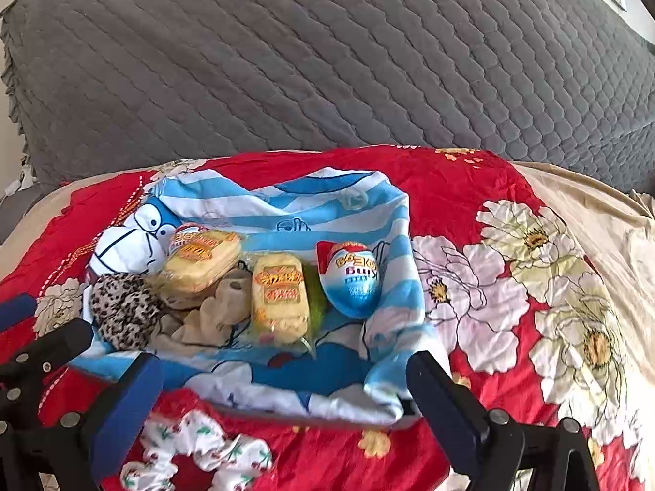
Please tell me whether the red floral bedspread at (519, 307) or the grey quilted cover is farther from the camera. Tell me briefly. Answer: the grey quilted cover
Would a ruler show the blue-and-white egg-shaped snack at (349, 274) as wider than 20 mm? Return a boolean. Answer: True
Length of the straight line joining the red floral bedspread at (519, 307) and the blue-and-white egg-shaped snack at (349, 274)? Use millimetres. Tell me briefly. Answer: They're about 167 mm apart.
